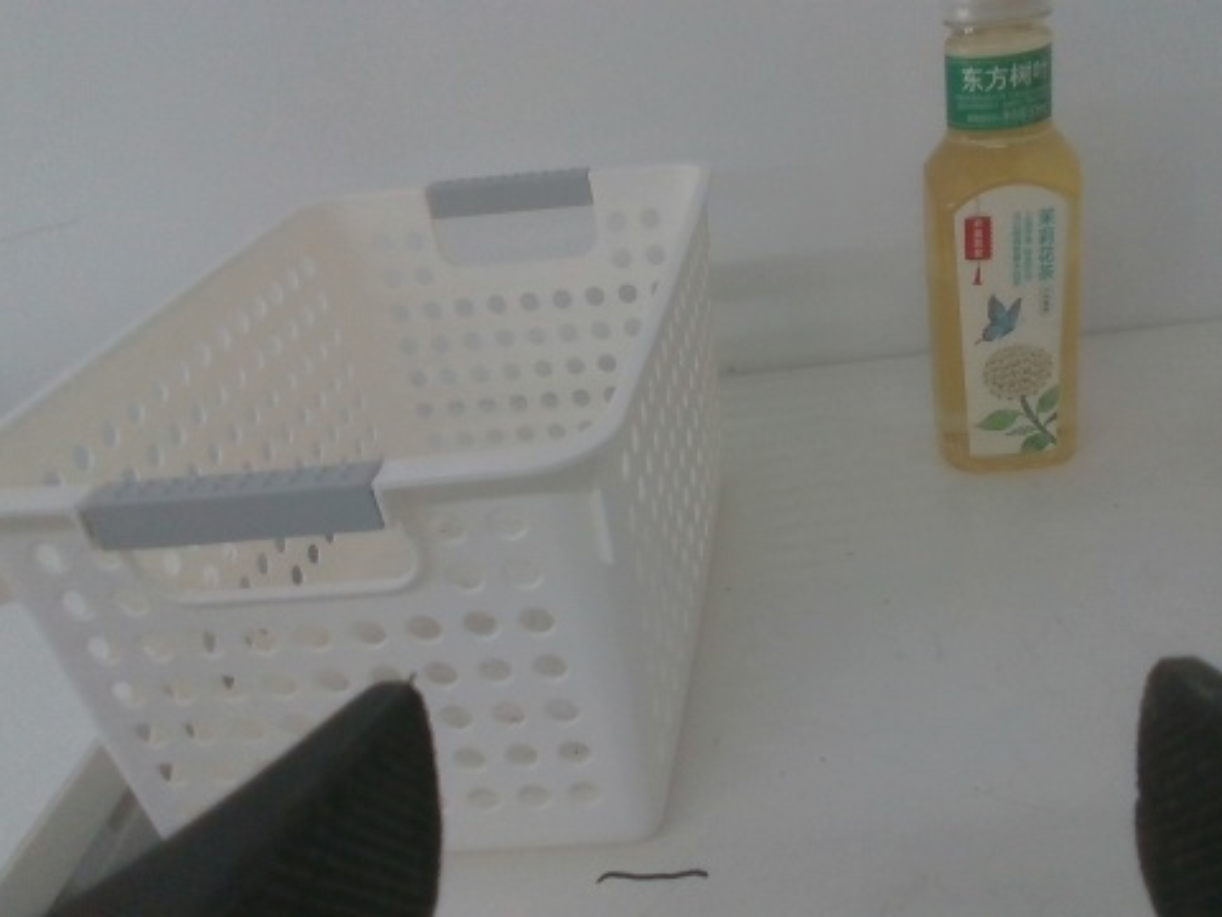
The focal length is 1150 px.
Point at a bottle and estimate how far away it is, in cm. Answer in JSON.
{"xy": [1001, 166], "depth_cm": 43.0}
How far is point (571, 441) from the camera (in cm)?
25.8
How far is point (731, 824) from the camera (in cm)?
34.7
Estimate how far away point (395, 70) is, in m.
0.55
